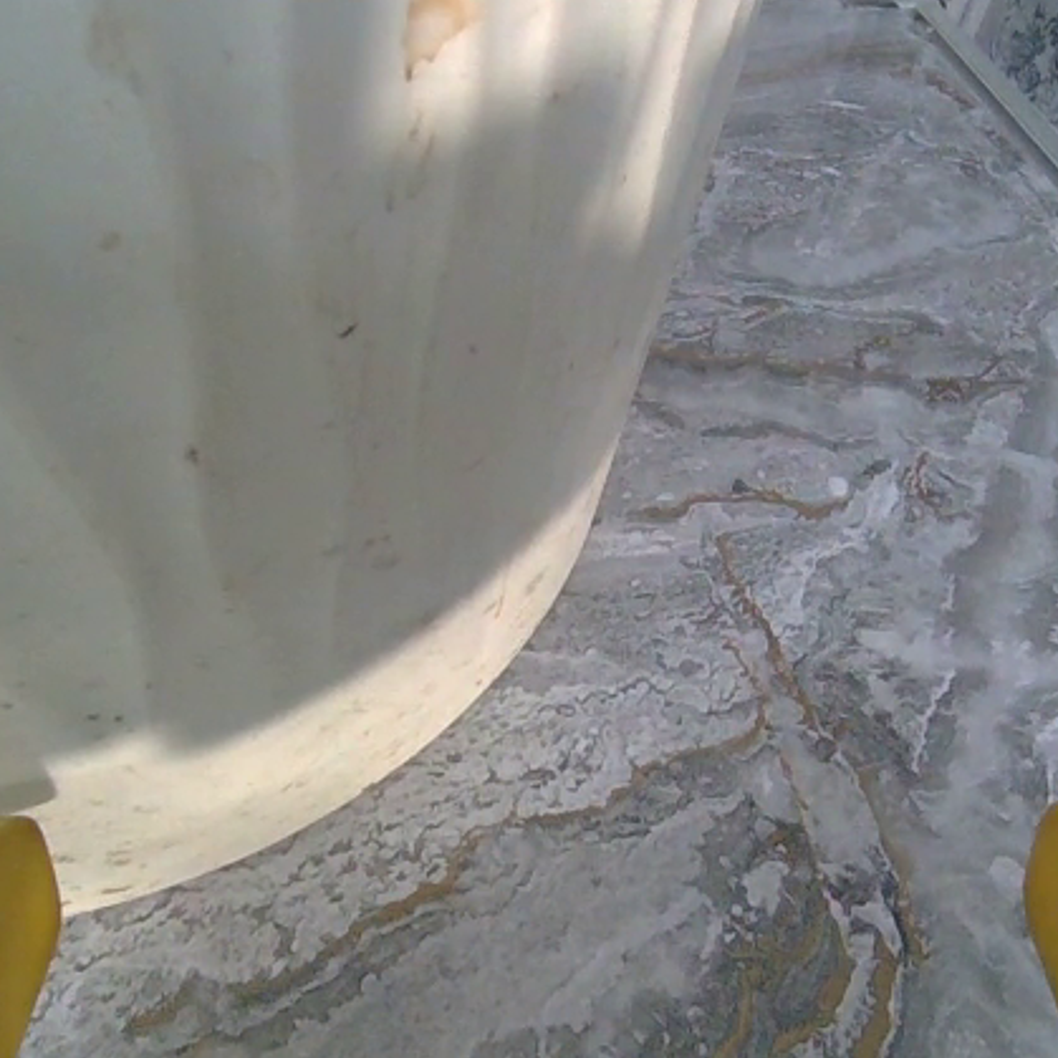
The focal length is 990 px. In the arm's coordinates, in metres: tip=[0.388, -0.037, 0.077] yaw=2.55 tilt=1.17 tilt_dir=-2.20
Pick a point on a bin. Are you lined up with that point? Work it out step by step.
Bin: pixel (178, 337)
Spot straight below the gripper: (515, 1019)
Error right in the picture ≈ -0.027 m
Error up in the picture ≈ 0.015 m
Picture right, in the arm's axes = (cos(yaw), sin(yaw)) = (cos(2.55), sin(2.55)) = (-0.830, 0.558)
Picture up, in the arm's axes = (-sin(yaw), cos(yaw)) = (-0.558, -0.830)
Move = error right × picture right + error up × picture up = -0.027 × (-0.830, 0.558) + 0.015 × (-0.558, -0.830) = (0.014, -0.028) m
New position = tip + move = (0.388, -0.037) + (0.014, -0.028) = (0.402, -0.065) m
Length of the move = √(0.014² + (-0.028)²) = 0.031 m
Lined up (within 0.02 m)? 0.031 ≥ 0.02, so no
